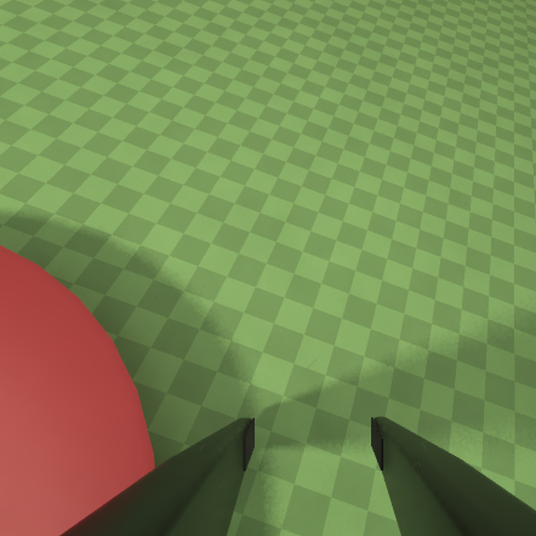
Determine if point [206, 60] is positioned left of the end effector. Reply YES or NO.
YES.
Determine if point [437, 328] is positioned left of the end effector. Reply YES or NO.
NO.
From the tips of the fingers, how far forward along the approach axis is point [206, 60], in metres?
Approx. 0.100 metres.
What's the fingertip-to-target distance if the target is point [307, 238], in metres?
approx 0.086 metres
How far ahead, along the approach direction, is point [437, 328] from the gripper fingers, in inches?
1.5 inches.
